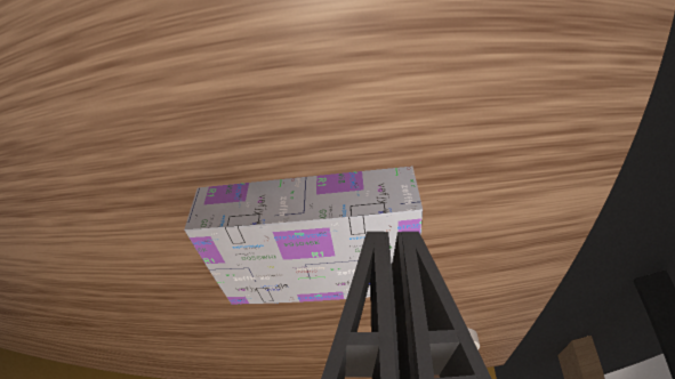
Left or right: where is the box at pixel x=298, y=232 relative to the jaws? left
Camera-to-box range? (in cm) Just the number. 24.2
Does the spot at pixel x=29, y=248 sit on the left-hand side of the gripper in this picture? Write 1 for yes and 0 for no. 1
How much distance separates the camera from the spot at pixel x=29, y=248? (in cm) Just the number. 33.6
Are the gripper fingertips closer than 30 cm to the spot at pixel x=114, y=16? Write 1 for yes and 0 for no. 1
